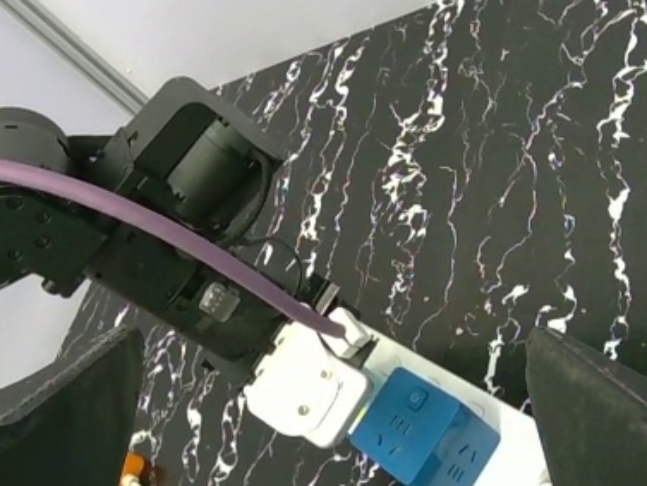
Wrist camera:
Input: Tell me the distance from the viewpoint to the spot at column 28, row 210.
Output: 301 mm
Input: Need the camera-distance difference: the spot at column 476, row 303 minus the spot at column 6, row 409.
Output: 438 mm
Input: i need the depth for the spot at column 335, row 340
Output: 323 mm
